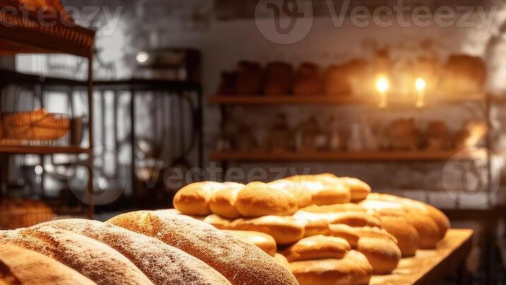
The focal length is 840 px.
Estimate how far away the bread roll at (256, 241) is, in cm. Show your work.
Endpoints: (228, 230), (275, 255)
Real size ≈ 12.5 cm
Apparent size = sqrt((275 - 228)^2 + (255 - 230)^2) = 53 px
Distance from the camera = focal length * real size / apparent size = 840 * 12.5 / 53 = 198.1 cm
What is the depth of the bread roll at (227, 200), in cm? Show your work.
Endpoints: (227, 181), (227, 218)
Real size ≈ 9.6 cm
Apparent size = 218 - 181 = 37 px
Distance from the camera = focal length * real size / apparent size = 840 * 9.6 / 37 = 217.9 cm
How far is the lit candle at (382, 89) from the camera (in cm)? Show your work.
Endpoints: (382, 74), (382, 107)
Real size ≈ 23.3 cm
Apparent size = 107 - 74 = 33 px
Distance from the camera = focal length * real size / apparent size = 840 * 23.3 / 33 = 593.1 cm
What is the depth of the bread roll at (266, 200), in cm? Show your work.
Endpoints: (234, 201), (298, 202)
Real size ≈ 16.3 cm
Apparent size = sqrt((298 - 234)^2 + (202 - 201)^2) = 64 px
Distance from the camera = focal length * real size / apparent size = 840 * 16.3 / 64 = 213.9 cm
